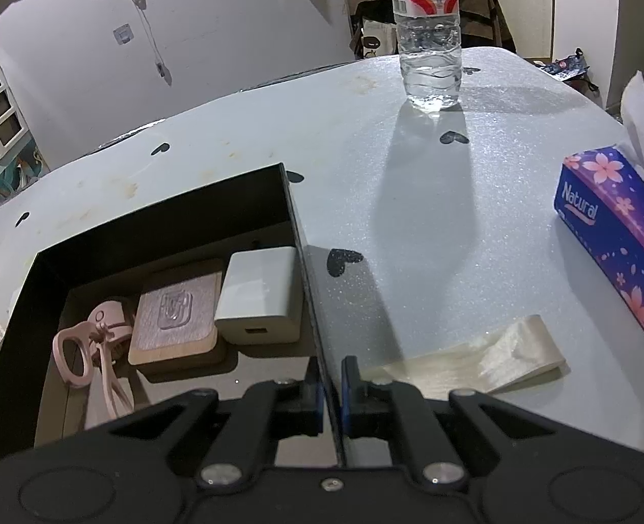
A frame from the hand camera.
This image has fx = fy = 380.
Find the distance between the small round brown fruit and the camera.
Small round brown fruit not found.

Locate a white charger with one point.
x=258, y=294

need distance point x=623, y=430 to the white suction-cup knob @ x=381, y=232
No white suction-cup knob in view.

does the camera sit more than 0.5 meters from point x=465, y=221
True or false?
False.

Where along the depth axis is the wooden-edged coaster, counting from the camera?
Roughly 0.219 meters.

Is there a purple tissue box in view? True or false?
True.

In this picture, how far from the camera is point x=366, y=220?
Roughly 0.268 meters.

From where this photo was taken, how far away is the pink eyelash curler?
Roughly 0.173 meters.

